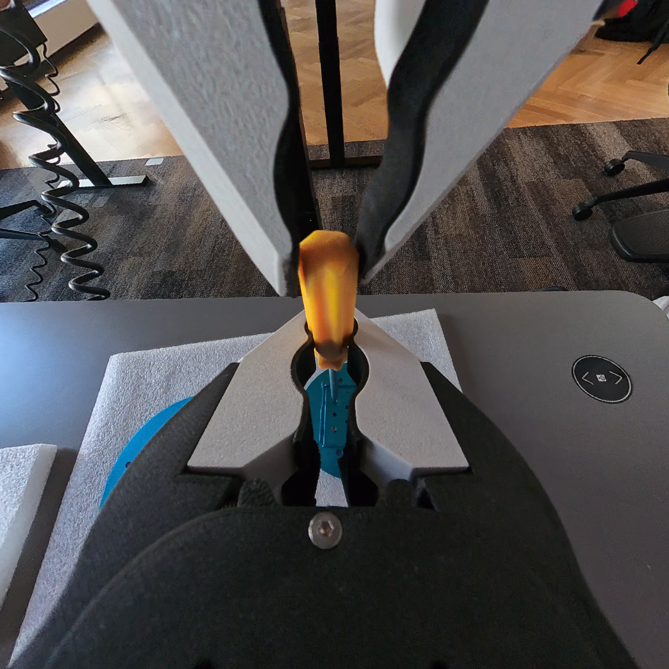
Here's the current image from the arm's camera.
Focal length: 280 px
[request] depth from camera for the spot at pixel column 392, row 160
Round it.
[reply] 6 centimetres
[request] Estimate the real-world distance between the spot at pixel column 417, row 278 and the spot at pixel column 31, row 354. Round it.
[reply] 110 centimetres
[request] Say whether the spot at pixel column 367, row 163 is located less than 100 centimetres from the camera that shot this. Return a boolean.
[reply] false
